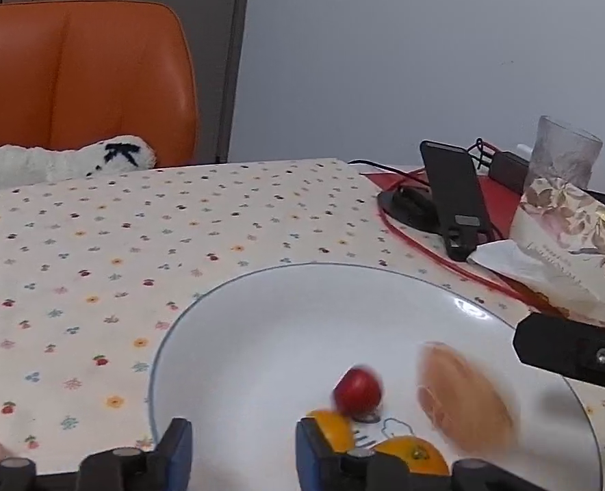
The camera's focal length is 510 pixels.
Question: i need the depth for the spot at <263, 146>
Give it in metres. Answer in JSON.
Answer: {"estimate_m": 1.637}

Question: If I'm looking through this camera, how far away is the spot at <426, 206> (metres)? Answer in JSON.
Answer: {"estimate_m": 0.468}

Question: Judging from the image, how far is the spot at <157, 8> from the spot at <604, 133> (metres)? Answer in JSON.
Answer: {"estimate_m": 0.724}

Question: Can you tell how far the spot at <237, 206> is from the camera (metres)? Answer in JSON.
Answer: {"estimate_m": 0.422}

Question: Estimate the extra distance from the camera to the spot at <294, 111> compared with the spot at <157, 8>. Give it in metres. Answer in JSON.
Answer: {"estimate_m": 0.811}

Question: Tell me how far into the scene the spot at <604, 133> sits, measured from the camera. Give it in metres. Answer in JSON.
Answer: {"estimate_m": 0.732}

